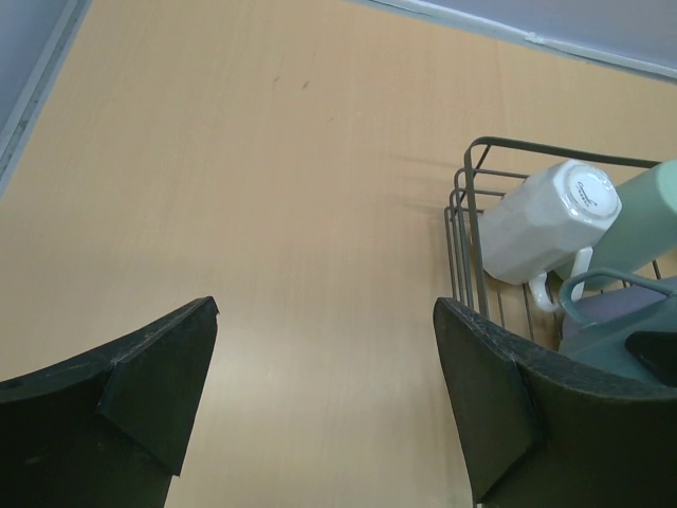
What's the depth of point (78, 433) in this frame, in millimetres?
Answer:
73
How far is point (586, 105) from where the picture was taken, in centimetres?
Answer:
55.3
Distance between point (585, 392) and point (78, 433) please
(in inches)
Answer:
3.4
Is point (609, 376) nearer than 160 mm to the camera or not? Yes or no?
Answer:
yes
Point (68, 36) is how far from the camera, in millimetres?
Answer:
445
